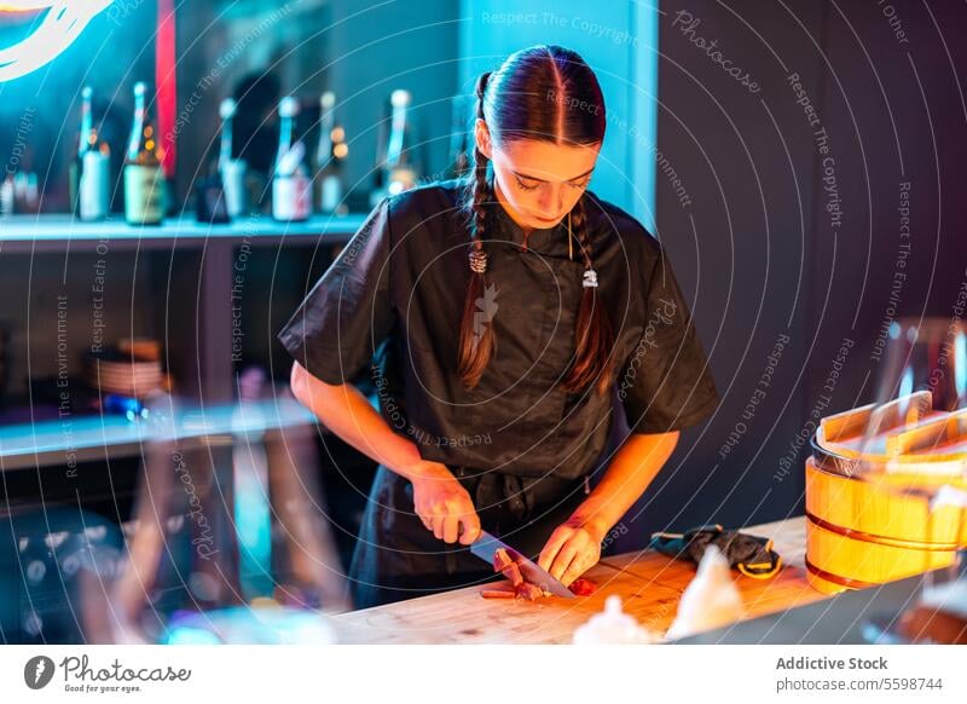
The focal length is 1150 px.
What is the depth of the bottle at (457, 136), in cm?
211.1
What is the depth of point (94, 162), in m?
1.789
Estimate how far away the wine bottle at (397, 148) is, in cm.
209.0
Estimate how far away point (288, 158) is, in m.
1.936
